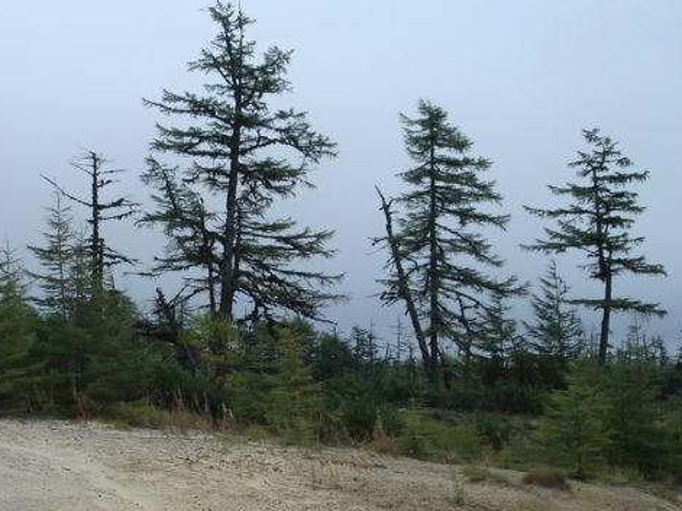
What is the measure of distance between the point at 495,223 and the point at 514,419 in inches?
374

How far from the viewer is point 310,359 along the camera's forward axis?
31642 millimetres

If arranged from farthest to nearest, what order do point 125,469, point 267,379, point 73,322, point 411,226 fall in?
point 411,226, point 267,379, point 73,322, point 125,469

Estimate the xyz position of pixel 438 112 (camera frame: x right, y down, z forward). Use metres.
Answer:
(3.57, -5.36, 34.74)

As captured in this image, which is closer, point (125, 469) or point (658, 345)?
point (125, 469)

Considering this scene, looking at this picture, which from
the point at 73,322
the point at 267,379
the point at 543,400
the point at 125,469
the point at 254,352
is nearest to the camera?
the point at 125,469

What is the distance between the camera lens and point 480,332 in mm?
33035

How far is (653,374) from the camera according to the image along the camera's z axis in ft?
74.8

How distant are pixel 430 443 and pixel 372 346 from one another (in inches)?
1777

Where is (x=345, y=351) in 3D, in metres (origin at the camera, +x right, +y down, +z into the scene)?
(0.19, 5.24, 48.91)

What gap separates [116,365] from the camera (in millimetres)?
15416

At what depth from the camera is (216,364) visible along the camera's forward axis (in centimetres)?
2144

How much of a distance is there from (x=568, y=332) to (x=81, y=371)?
2280 centimetres

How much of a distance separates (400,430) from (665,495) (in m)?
5.03

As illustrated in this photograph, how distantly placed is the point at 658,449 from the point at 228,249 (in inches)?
550

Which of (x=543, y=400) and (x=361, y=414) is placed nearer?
(x=361, y=414)

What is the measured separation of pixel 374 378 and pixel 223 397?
18.6 metres

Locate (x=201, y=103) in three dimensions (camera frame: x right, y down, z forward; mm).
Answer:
(-4586, -4974, 29367)

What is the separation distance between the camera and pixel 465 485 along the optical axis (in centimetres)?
1346

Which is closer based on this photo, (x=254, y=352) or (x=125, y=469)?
(x=125, y=469)

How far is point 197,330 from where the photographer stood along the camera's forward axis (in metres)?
22.0

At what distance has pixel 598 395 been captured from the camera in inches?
761

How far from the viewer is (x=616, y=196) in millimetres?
38741
